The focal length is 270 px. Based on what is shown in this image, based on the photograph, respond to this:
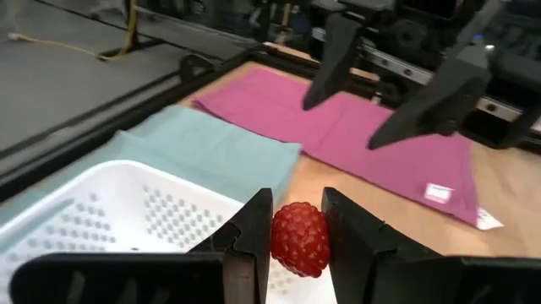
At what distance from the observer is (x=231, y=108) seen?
466 mm

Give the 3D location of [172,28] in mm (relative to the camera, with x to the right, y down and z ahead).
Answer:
(-1234, -1546, 3317)

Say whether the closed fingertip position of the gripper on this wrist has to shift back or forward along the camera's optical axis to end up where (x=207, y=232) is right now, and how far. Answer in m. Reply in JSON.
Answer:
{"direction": "forward", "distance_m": 0.111}

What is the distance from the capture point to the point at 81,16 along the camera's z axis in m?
3.212

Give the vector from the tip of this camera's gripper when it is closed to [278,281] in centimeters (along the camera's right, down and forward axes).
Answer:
(-0.6, 8.3, 11.0)

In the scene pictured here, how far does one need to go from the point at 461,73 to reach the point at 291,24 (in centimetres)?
253.9

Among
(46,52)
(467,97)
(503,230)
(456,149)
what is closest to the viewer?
(467,97)

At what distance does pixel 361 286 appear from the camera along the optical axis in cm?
6.8

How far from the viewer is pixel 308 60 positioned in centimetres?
68.9

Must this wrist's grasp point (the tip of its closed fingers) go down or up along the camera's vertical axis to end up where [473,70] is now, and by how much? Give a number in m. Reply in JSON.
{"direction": "up", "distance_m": 0.072}

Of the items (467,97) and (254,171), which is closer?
(467,97)

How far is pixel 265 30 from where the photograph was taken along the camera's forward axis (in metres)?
2.199

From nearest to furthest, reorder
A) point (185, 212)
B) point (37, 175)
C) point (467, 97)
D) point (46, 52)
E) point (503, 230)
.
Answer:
point (467, 97), point (185, 212), point (37, 175), point (503, 230), point (46, 52)

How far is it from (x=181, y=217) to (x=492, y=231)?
375 mm

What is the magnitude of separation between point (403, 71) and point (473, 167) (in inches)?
13.46

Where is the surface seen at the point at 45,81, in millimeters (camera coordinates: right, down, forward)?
(-1675, -539, 1988)

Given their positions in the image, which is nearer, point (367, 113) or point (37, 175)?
point (37, 175)

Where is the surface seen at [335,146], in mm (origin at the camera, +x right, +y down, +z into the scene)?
(97, -13, 428)

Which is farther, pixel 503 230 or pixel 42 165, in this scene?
pixel 503 230

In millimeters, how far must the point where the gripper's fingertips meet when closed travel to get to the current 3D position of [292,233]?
22

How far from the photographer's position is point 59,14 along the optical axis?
3142 millimetres

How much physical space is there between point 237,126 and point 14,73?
8.256 ft

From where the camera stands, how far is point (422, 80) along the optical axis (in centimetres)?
21.1

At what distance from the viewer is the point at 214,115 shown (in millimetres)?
445

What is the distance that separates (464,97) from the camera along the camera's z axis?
0.180 metres

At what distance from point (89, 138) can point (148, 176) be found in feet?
0.575

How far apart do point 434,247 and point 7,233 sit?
1.220 ft
